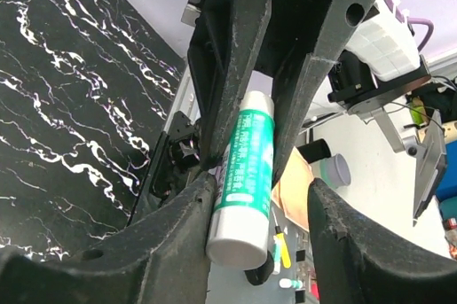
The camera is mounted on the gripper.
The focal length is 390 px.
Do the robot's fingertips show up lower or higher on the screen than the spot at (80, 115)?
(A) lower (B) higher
A
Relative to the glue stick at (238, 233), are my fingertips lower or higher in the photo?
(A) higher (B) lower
A
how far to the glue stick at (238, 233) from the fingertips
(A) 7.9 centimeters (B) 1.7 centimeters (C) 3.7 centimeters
C
